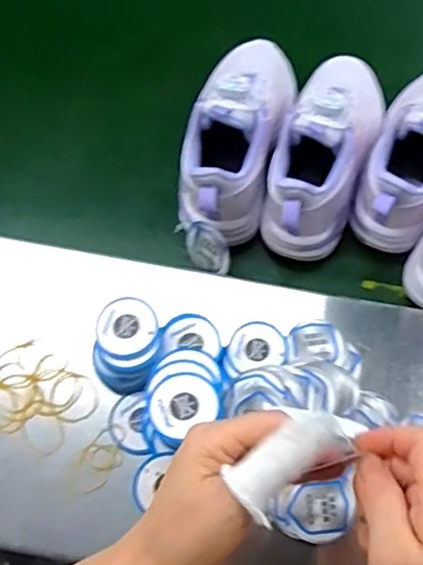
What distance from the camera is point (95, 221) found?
57.6 cm

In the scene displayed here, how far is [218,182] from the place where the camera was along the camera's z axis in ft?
1.562

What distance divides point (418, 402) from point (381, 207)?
0.157 metres

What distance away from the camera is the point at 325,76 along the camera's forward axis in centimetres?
56.7

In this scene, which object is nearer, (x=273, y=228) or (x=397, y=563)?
(x=397, y=563)

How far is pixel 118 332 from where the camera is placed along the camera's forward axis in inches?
17.95

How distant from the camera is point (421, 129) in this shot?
1.536 ft

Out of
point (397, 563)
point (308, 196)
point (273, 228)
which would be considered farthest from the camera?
point (273, 228)

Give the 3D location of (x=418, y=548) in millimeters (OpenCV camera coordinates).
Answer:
(95, 122, 254)

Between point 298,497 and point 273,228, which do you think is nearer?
point 298,497

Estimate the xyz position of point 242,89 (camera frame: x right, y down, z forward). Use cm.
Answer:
(2.8, -15.5, 49.3)

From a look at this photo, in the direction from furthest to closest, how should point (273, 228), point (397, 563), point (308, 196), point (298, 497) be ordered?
point (273, 228)
point (308, 196)
point (298, 497)
point (397, 563)

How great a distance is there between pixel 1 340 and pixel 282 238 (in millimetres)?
242

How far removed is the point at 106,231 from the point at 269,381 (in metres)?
0.222

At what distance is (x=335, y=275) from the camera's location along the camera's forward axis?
1.801 ft

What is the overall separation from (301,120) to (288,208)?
0.078 meters

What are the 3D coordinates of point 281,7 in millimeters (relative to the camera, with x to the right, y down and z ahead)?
(91, -343, 760)

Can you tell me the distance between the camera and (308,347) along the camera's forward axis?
46.9cm

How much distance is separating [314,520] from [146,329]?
188mm

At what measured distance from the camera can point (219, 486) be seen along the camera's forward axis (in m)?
0.292

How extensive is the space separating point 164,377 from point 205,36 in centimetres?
52.1

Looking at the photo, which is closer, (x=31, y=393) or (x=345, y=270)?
(x=31, y=393)

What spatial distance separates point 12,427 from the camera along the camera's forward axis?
0.466 meters
